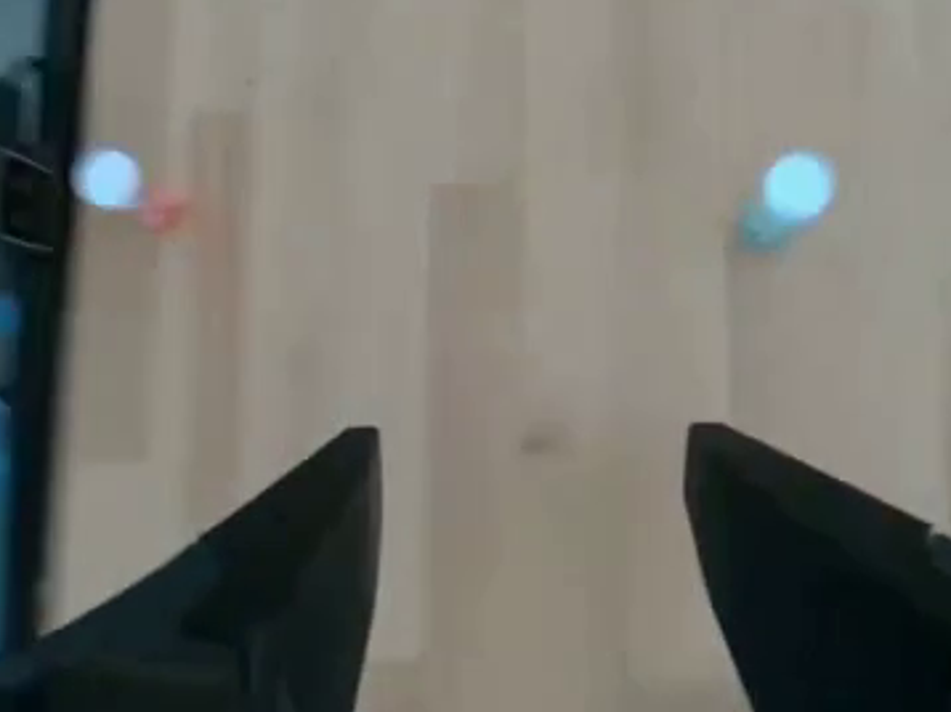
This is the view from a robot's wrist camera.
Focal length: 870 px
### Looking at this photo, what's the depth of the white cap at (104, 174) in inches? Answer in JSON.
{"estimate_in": 15.2}

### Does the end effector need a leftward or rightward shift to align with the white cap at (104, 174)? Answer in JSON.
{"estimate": "left"}

